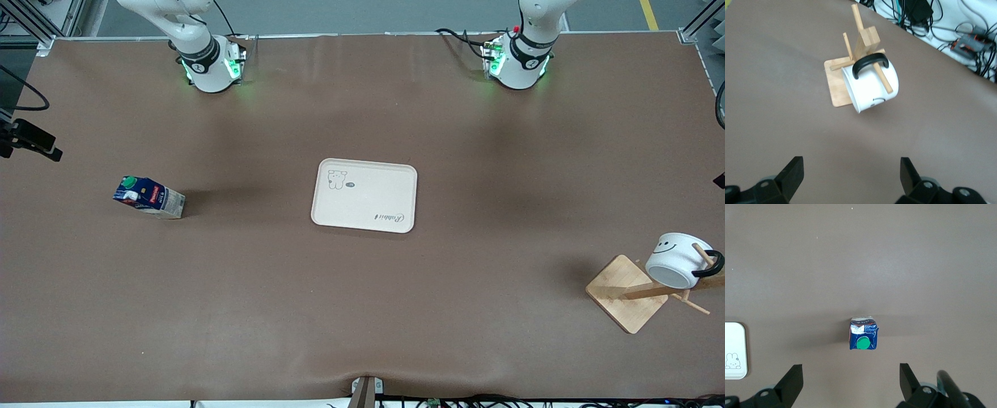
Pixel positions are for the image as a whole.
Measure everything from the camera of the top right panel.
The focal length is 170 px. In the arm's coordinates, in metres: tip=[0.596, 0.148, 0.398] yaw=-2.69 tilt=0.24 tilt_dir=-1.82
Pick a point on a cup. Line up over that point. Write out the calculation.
Cup: pixel (871, 86)
Where the gripper would land: (841, 133)
Error right in the picture ≈ 0.045 m
Error up in the picture ≈ 0.102 m
Picture right, in the arm's axes = (cos(yaw), sin(yaw)) = (cos(-2.69), sin(-2.69)) = (-0.900, -0.436)
Picture up, in the arm's axes = (-sin(yaw), cos(yaw)) = (0.436, -0.900)
Move = error right × picture right + error up × picture up = 0.045 × (-0.900, -0.436) + 0.102 × (0.436, -0.900) = (0.004, -0.111) m
Goal = tip + move = (0.596, 0.148) + (0.004, -0.111) = (0.600, 0.037) m
Length of the move = √(0.004² + (-0.111)²) = 0.111 m
Lined up to begin with (within 0.02 m)? 0.111 ≥ 0.02, so no
